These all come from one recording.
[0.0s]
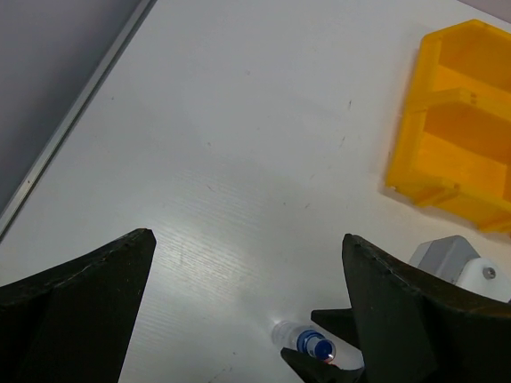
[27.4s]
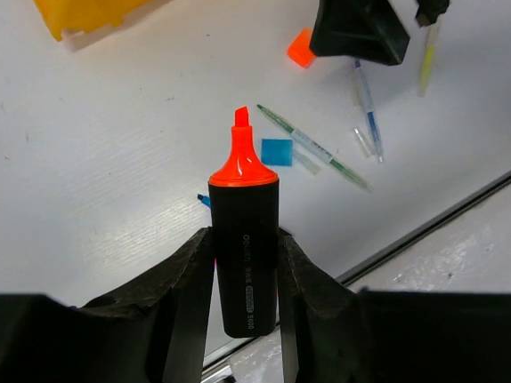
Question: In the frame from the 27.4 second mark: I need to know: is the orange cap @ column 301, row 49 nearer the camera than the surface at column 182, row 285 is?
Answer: no

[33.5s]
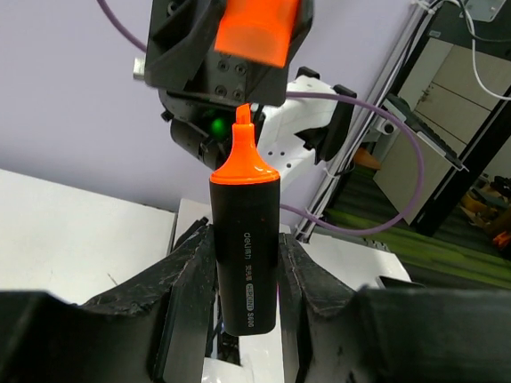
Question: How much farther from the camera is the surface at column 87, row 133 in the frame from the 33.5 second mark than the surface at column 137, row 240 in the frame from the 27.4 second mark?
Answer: 365 mm

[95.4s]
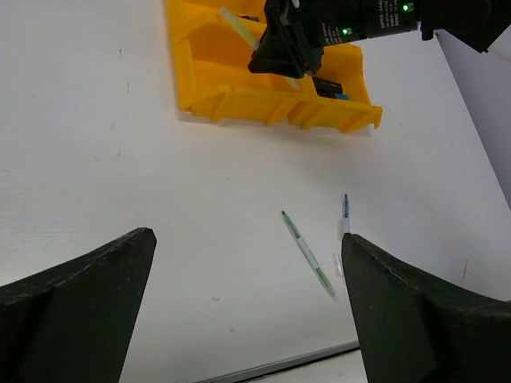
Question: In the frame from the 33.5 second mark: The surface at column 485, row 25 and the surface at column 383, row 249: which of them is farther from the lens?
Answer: the surface at column 383, row 249

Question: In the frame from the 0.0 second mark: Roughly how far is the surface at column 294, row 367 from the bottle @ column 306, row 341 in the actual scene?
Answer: 25 mm

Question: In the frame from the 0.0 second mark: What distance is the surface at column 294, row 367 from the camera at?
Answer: 272 mm

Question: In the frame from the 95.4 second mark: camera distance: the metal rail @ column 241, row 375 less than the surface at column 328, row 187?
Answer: yes

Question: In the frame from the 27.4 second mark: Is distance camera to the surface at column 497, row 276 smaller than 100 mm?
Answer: no

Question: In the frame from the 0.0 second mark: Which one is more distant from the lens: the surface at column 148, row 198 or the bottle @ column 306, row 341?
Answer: the surface at column 148, row 198

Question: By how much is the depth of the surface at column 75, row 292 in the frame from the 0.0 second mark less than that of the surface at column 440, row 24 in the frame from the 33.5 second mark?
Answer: 560 mm

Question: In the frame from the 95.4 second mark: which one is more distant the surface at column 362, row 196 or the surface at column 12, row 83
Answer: the surface at column 362, row 196

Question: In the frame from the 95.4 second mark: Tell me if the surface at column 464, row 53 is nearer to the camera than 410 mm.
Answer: no

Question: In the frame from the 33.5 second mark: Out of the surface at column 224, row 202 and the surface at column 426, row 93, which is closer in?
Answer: the surface at column 224, row 202

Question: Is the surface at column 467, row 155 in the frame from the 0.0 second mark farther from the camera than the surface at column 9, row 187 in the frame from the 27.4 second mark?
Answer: yes

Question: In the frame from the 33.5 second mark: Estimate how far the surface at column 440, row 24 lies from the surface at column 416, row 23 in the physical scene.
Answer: 61 mm

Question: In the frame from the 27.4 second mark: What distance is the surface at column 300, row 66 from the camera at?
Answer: 364 mm

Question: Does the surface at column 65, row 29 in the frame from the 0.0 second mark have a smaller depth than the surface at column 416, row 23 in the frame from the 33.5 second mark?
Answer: yes

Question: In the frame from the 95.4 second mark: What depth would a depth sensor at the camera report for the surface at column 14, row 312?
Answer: 67 mm

